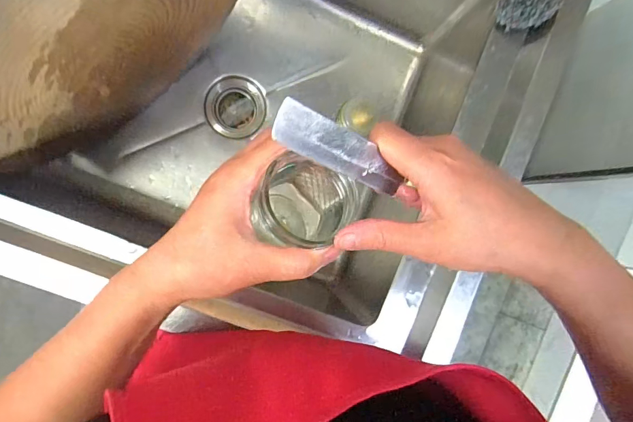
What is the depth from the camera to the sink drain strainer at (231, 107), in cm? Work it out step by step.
Edge pixels: (235, 74), (235, 139)
True size across the view ≈ 12.2 cm
Apparent size = 139 - 74 = 65 px
Focal length ≈ 410 px
Depth = focal length * true size / apparent size = 410 * 12.2 / 65 = 77.0 cm
